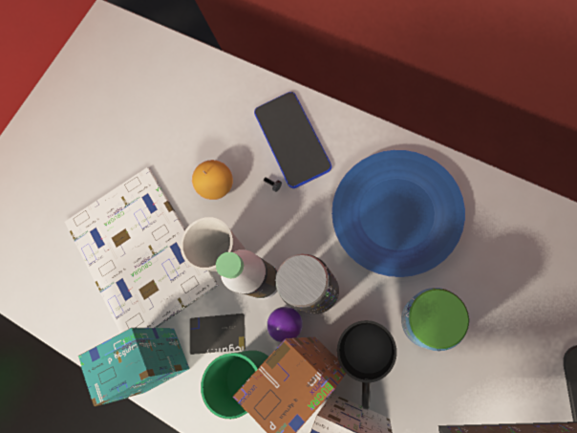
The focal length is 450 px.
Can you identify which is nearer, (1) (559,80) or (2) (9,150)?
(1) (559,80)

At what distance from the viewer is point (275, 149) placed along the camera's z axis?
0.74 meters

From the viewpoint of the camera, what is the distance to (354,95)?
46.11 inches

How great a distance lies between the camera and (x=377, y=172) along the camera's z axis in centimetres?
69.2

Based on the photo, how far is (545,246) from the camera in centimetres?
62.6

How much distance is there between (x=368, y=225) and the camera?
0.68 m

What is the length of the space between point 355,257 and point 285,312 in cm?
13.0

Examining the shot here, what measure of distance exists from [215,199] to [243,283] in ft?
0.66

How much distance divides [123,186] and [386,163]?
0.43 m

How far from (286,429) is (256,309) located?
273mm

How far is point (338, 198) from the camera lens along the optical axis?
0.69 metres

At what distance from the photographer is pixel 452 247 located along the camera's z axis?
2.079 feet

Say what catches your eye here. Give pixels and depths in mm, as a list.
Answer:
- jar (307,284): 534 mm
- cup (207,243): 682 mm
- phone (292,140): 735 mm
- book (138,254): 732 mm

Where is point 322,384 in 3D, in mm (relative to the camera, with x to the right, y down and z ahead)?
(33, 160, 425)

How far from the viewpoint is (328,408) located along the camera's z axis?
0.52 m

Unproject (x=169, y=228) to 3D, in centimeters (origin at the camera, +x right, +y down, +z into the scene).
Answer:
(-18.9, 2.0, 73.4)
